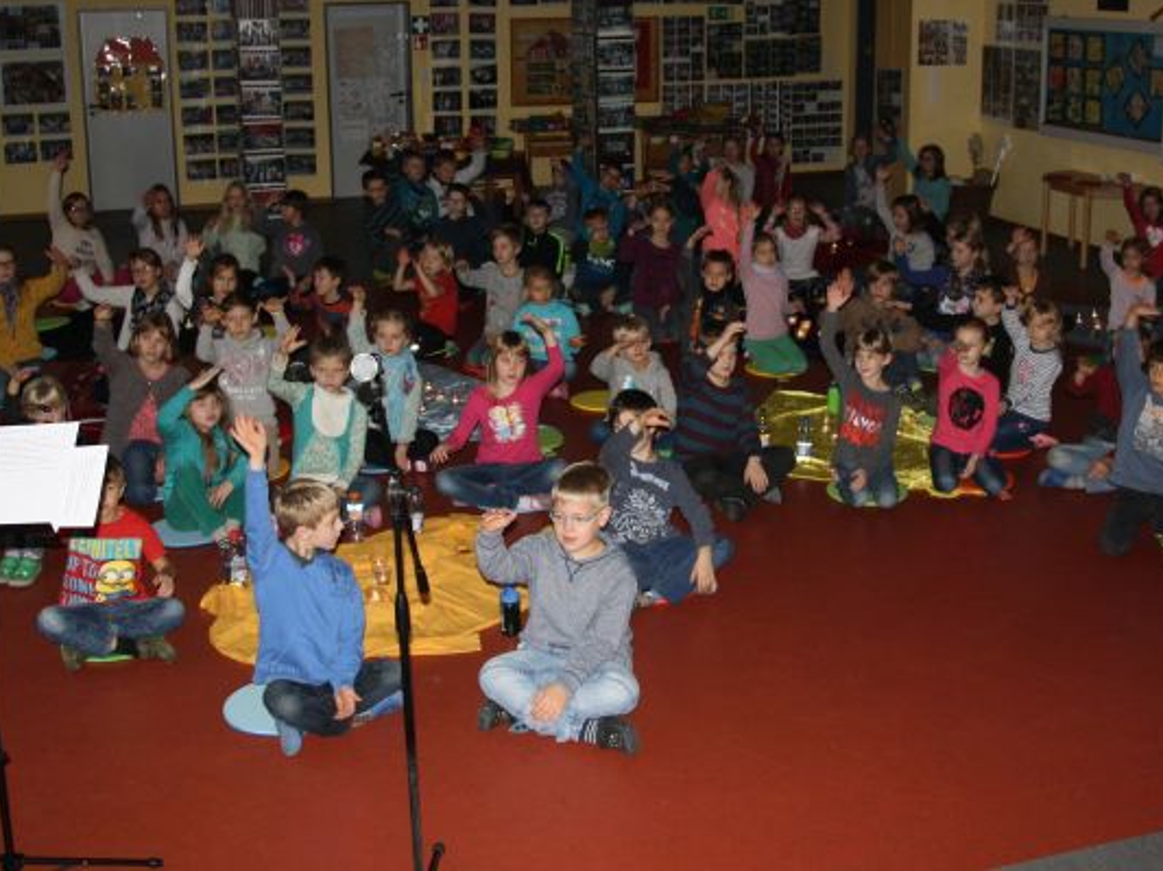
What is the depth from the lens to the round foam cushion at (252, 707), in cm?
616.8
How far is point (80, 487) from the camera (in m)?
4.973
